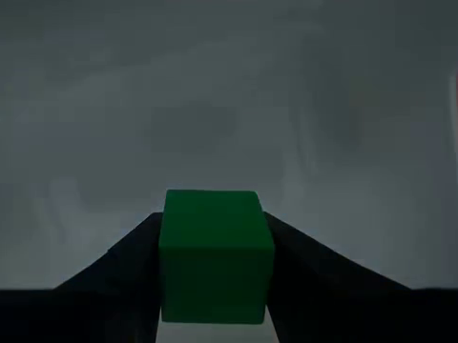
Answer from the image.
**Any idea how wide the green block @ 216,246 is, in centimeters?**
around 2.9 cm

